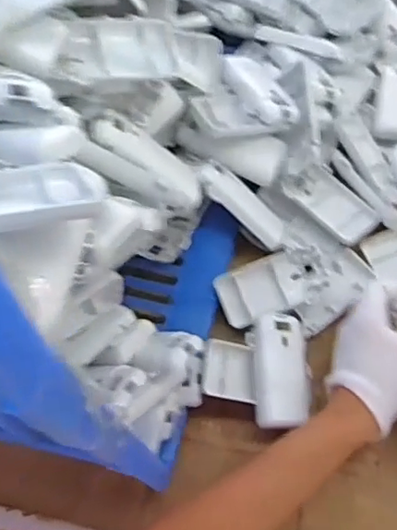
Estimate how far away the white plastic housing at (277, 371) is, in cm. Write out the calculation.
Endpoints: (279, 313), (284, 429)
Real span ≈ 9.4 cm
Span in the image = √((284 - 279)² + (429 - 313)²) = 116 px
Focal length ≈ 570 px
Distance from the camera = focal length · real span / span in the image = 570 · 9.4 / 116 = 46.2 cm
